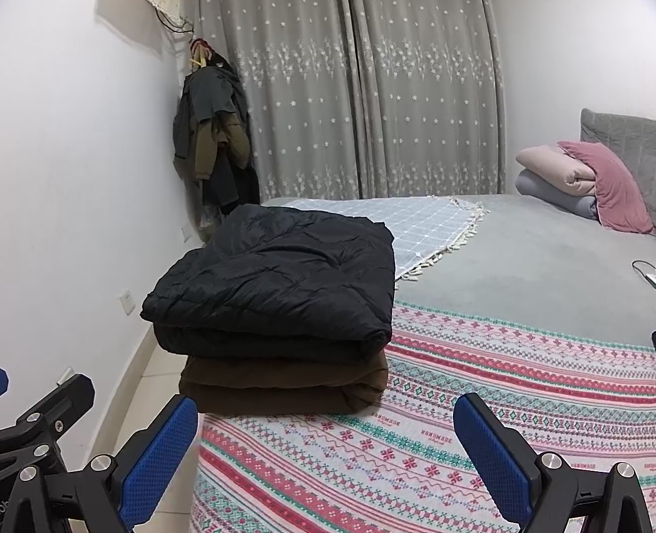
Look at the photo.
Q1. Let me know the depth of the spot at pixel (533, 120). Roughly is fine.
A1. Close to 194 cm.

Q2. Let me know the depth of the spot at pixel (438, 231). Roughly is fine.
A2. Close to 100 cm.

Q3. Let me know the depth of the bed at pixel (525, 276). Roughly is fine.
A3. Close to 68 cm.

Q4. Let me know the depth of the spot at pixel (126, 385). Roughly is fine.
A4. Close to 89 cm.

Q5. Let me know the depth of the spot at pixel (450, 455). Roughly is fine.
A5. Close to 29 cm.

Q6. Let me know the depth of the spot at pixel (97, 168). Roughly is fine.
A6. Close to 92 cm.

